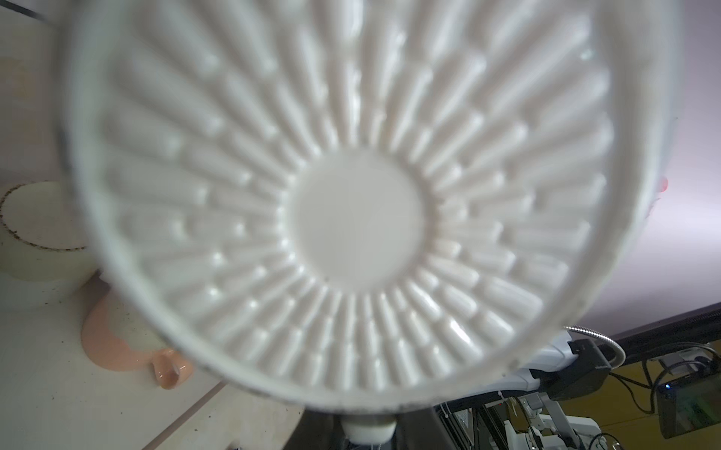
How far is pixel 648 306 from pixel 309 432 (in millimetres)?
806

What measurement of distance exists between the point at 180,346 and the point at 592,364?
1.341ft

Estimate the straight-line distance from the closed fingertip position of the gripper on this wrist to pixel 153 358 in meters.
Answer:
0.302

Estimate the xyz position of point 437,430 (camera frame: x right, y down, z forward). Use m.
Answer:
(0.017, 0.047, 0.059)

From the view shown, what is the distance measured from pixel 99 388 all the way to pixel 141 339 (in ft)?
0.264

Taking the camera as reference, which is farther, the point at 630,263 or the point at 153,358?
the point at 630,263

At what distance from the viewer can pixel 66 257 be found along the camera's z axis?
212mm

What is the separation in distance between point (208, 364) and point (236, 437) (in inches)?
14.91

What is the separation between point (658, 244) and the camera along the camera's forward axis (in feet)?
1.727

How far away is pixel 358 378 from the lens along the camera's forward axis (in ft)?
0.200

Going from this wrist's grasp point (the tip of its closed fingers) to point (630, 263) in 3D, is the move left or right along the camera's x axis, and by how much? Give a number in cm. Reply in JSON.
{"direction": "right", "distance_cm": 57.9}

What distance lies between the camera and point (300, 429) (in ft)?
0.199

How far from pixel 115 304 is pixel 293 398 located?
0.901ft

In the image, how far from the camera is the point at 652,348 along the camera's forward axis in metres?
0.518

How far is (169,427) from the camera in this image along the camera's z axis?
27.8cm

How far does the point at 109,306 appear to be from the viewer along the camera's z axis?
0.234 metres

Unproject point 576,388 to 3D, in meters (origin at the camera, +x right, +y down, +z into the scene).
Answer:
(0.268, 0.207, 0.320)

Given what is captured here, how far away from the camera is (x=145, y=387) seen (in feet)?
0.915

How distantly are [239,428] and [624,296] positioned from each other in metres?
0.780

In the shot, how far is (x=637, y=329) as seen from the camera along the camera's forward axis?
55.1 cm

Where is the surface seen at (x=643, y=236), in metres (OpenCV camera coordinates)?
(0.589, 0.045, 0.533)
